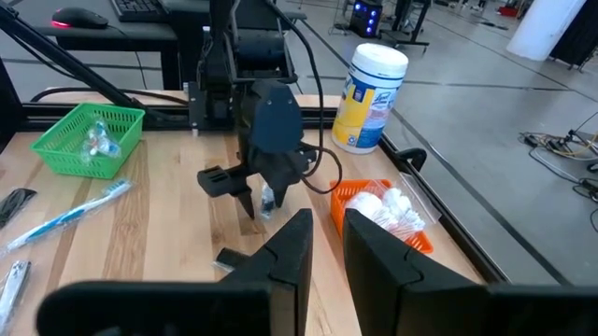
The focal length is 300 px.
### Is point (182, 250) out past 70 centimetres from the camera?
No.

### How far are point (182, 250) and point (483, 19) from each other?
764.9 centimetres.

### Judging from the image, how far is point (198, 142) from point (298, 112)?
34.4 centimetres.

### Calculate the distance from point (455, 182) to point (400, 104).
118.4 centimetres.

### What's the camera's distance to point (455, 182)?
226.9 centimetres.

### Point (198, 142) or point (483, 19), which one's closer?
Point (198, 142).

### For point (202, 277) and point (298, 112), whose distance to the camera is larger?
Point (202, 277).

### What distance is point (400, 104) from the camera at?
315.5 centimetres.

